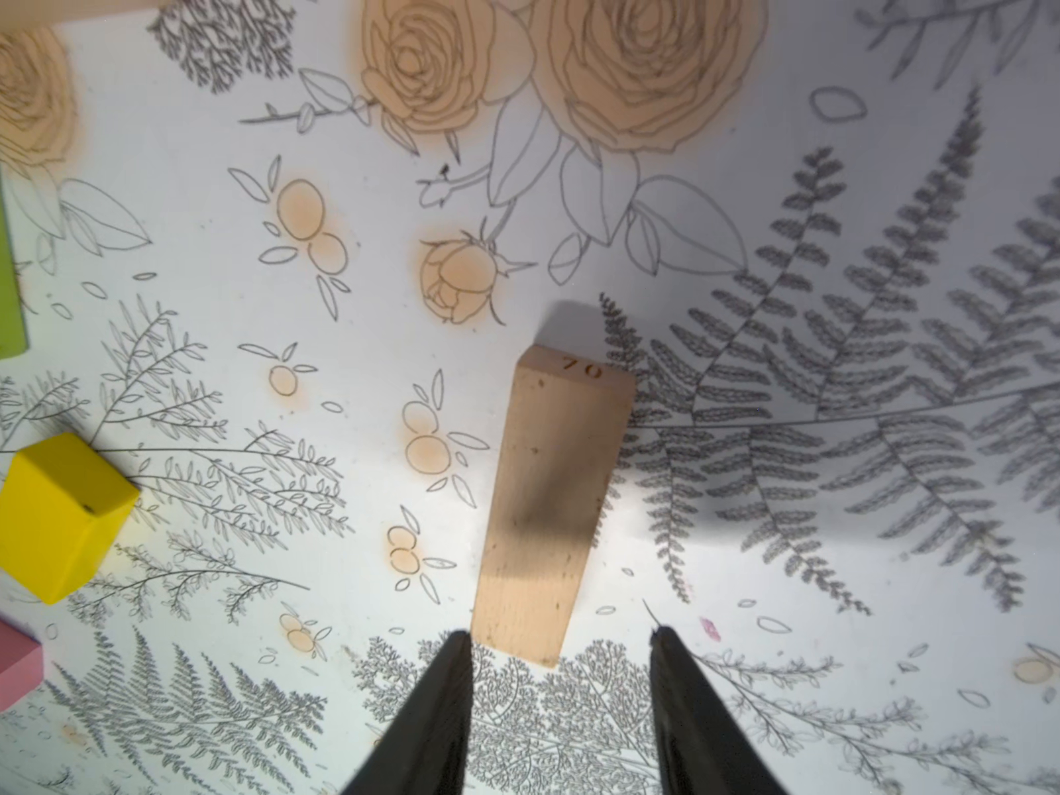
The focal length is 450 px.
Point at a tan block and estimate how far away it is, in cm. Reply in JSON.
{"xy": [554, 502], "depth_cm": 10.2}
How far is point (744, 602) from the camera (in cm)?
11.7
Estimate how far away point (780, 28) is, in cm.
7.5
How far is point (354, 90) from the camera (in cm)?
9.2
